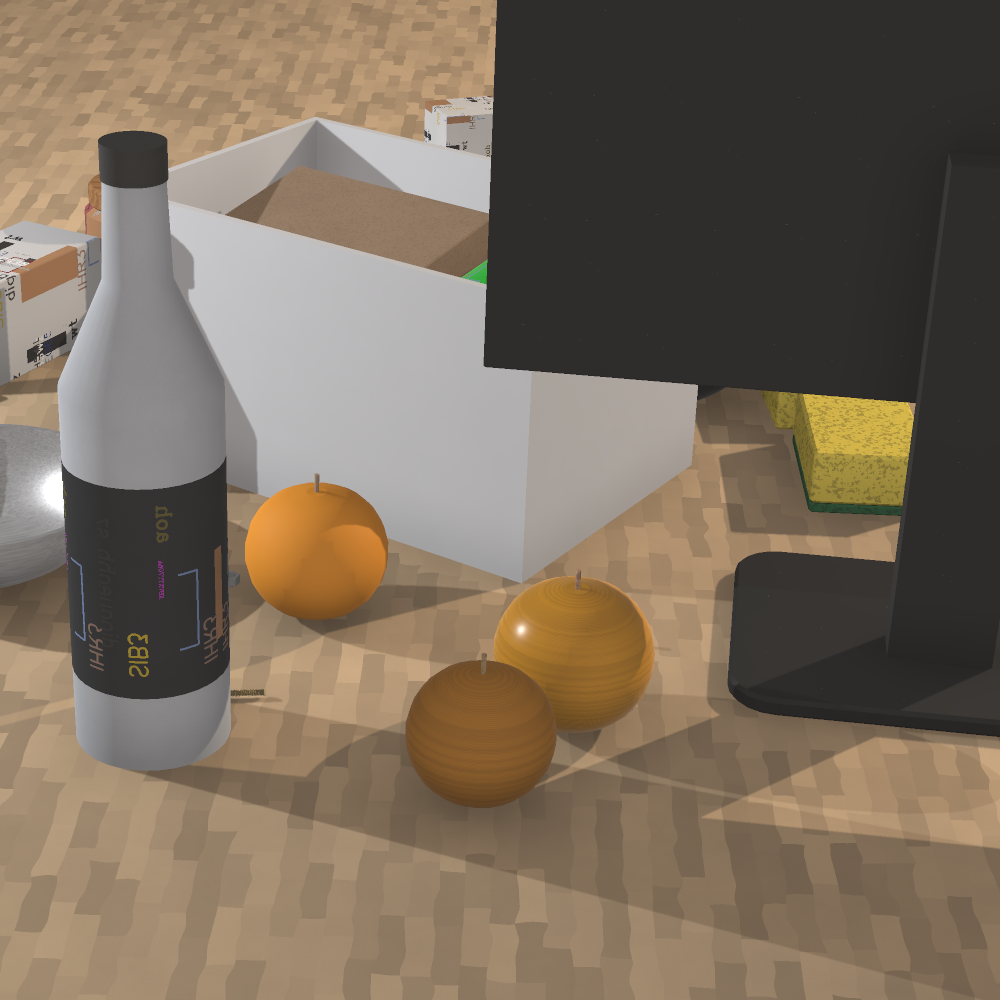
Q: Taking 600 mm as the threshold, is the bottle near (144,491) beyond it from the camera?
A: yes
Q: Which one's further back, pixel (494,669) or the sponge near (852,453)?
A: Looks like the sponge near (852,453).
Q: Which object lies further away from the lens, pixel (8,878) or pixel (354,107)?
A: Pixel (354,107) sits farther back.
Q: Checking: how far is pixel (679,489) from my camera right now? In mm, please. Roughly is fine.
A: 1366 mm or so.
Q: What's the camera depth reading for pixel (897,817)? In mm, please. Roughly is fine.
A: 1049 mm or so.
